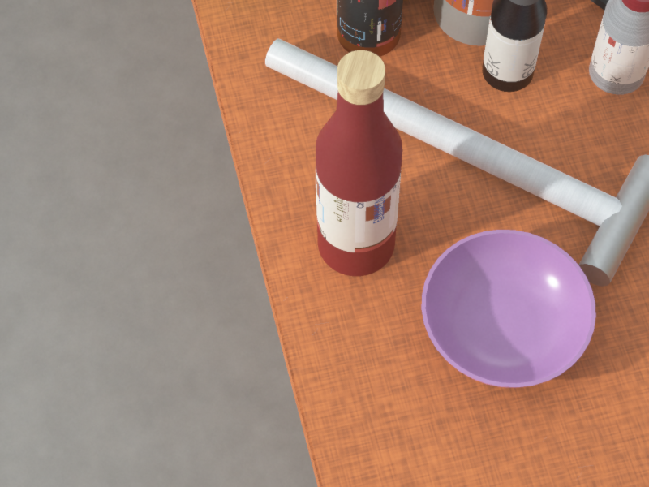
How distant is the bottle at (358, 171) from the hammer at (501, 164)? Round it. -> Around 19 centimeters, point to point.
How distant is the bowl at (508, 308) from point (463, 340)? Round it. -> Around 4 centimeters, point to point.
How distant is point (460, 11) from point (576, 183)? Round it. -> Around 18 centimeters, point to point.
